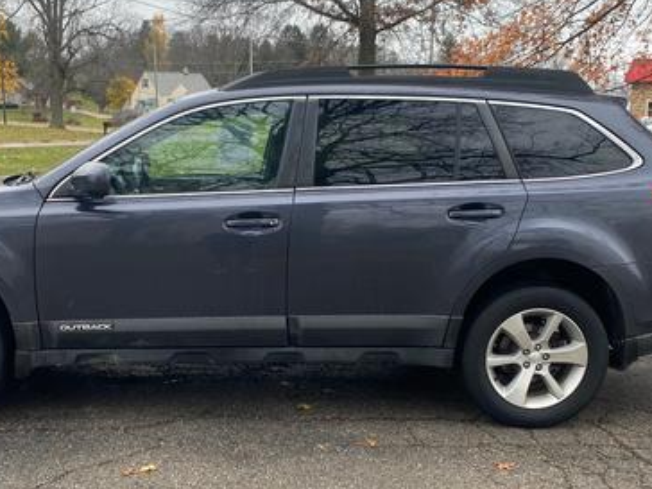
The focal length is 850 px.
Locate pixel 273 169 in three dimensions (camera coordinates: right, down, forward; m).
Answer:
(-0.28, -0.39, 4.43)

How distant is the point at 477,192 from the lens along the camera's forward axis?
4.44m

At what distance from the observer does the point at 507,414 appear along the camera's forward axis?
4.49 meters

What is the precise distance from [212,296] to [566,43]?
8.28 meters

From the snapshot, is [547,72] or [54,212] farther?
[547,72]

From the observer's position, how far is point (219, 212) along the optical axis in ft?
14.1

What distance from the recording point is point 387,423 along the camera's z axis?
14.9 feet

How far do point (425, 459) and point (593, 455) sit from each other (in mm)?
834

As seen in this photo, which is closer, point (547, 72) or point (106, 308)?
point (106, 308)

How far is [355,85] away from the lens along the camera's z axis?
4.60 meters

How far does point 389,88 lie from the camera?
459 centimetres

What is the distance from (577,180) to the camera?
453cm

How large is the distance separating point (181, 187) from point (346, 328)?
113 centimetres

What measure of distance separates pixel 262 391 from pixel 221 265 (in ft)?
3.46

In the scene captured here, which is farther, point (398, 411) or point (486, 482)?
point (398, 411)

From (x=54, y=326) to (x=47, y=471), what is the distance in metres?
0.79

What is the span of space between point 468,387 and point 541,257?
0.78m

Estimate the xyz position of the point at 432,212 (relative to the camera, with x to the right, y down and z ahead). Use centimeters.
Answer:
(54, -16, 438)

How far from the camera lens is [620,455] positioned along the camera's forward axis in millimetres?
4230

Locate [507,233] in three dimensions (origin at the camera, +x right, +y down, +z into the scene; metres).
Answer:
(0.92, -0.05, 4.39)

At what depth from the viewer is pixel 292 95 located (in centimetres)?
450
